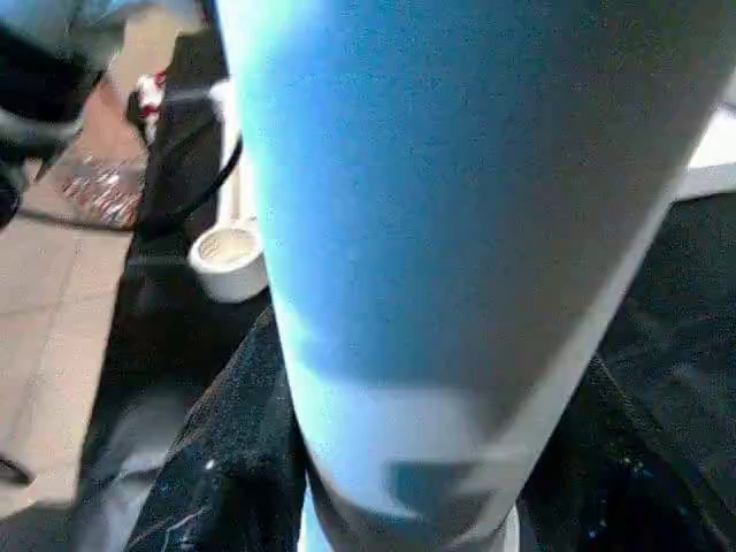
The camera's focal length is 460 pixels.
[INFO] 3D dist pixel (373, 480) to the leg @ (437, 230): 4.5 cm
[INFO] pixel (544, 424) z distance from camera: 6.8 cm
[INFO] the leg @ (437, 230) camera range: 4.4 cm
